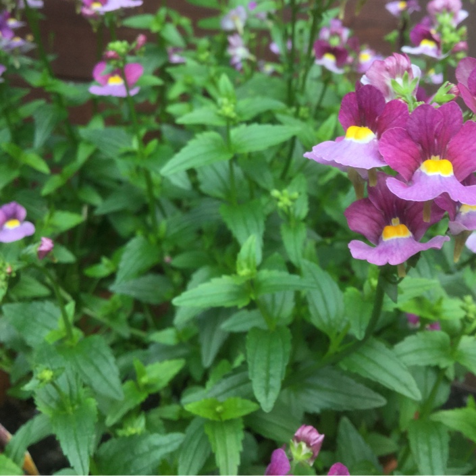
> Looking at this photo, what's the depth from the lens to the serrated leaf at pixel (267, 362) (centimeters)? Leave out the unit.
17.7
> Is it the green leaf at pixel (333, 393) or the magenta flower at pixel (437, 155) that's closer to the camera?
magenta flower
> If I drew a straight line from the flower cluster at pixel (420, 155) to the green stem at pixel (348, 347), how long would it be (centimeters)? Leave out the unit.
6.1
